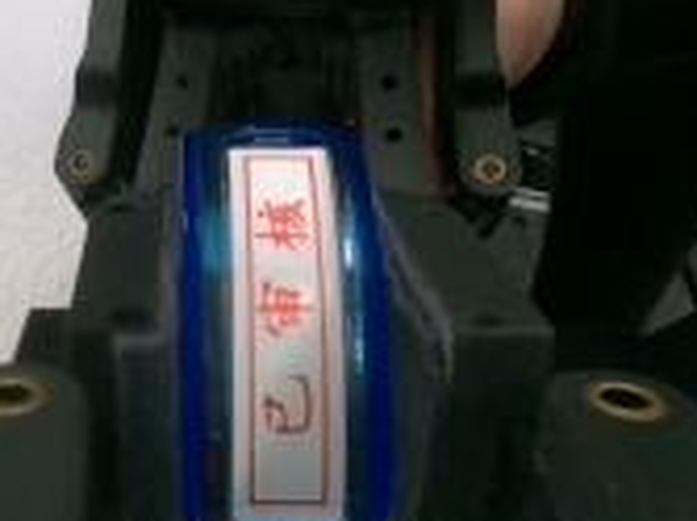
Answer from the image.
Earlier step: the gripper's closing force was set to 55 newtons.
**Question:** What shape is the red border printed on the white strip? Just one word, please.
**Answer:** Rectangle

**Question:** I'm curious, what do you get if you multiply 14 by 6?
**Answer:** It makes 84

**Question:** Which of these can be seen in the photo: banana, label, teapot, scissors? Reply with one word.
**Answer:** Label

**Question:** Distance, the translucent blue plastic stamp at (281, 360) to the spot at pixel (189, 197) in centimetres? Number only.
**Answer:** 2.6

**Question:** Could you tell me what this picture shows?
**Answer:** A dark robotic gripper is close up around a shiny blue plastic object with a white label bearing red Chinese characters.

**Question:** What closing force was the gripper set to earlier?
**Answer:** The closing force was set to 55 newtons.

